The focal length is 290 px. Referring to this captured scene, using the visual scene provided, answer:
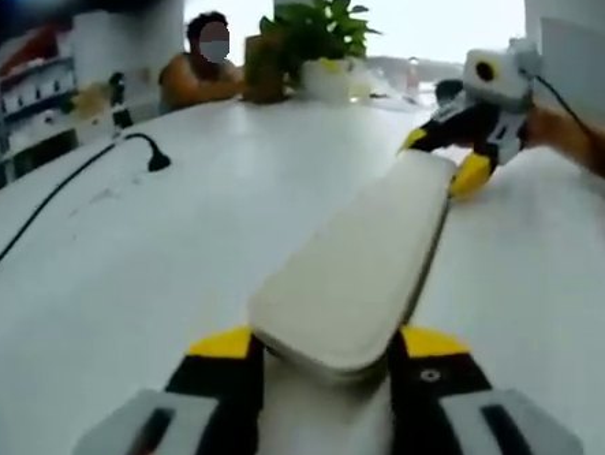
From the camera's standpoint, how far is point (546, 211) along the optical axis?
0.678 feet

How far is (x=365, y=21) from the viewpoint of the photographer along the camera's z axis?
28.97 inches

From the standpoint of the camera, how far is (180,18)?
307.8 centimetres

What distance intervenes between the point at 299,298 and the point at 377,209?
0.089 m

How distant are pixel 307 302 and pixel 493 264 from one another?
0.446ft

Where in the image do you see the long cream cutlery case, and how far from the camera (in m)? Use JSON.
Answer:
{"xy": [362, 263], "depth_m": 0.134}

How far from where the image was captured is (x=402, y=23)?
1.901 metres

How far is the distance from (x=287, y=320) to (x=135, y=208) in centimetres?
25.3

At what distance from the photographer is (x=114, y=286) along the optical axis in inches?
6.75

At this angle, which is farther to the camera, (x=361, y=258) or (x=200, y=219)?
(x=200, y=219)

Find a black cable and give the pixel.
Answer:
(32,220)

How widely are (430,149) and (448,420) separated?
0.927 ft

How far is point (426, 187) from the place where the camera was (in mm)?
202

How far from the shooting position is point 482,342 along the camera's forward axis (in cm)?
11.5

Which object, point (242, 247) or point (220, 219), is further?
point (220, 219)

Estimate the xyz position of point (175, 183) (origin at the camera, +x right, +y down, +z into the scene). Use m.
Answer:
(-0.156, -0.050, 0.322)

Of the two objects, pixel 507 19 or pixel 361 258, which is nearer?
pixel 361 258

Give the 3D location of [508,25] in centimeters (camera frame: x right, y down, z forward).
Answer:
(162.2, -159.9, 139.6)

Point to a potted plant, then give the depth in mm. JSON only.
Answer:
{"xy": [318, 33], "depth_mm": 735}

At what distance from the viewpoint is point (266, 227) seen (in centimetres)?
22.6
